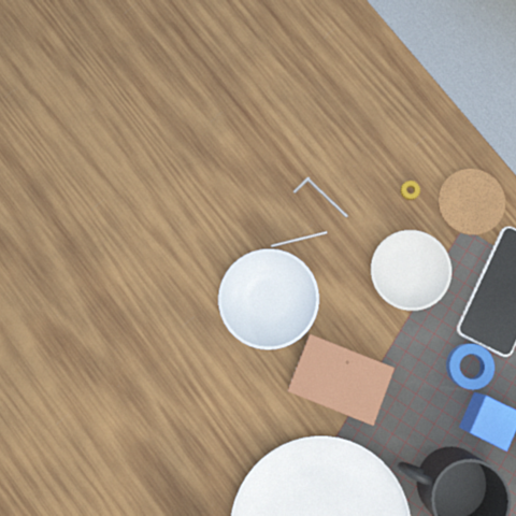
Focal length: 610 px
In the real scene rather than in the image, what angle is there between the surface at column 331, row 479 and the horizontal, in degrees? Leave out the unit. 0
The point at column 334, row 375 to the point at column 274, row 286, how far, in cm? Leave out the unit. 14
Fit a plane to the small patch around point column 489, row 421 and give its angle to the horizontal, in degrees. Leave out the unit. 0
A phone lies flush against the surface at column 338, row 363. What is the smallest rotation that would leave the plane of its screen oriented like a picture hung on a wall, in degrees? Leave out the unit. 90
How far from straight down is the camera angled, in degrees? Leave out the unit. 8
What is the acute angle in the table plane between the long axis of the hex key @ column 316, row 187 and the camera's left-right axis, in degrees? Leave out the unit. 45
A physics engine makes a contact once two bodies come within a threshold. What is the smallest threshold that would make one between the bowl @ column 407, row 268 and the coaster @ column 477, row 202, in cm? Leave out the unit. 3
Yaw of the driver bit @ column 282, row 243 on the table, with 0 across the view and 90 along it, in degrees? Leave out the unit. 14
